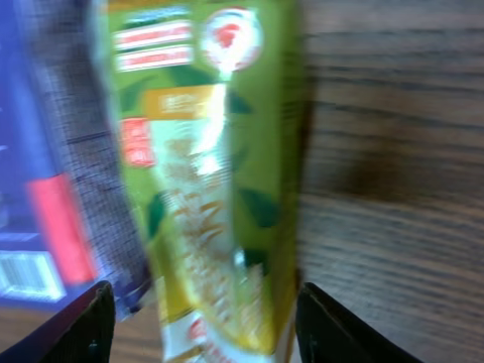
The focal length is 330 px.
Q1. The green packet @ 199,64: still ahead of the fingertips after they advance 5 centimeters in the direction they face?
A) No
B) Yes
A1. A

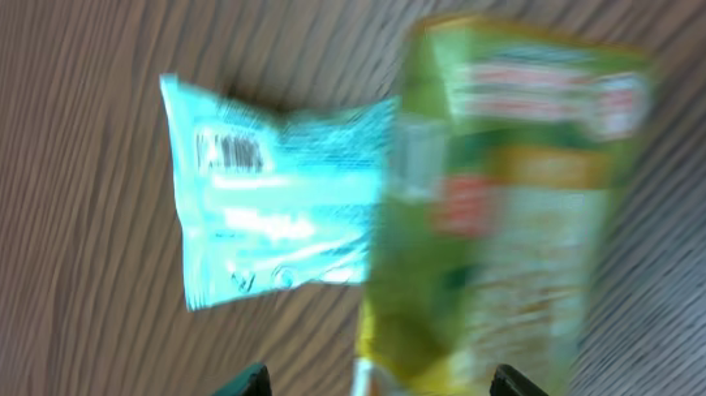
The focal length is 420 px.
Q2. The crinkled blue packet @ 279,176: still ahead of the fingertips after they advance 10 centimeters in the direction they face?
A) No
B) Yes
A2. A

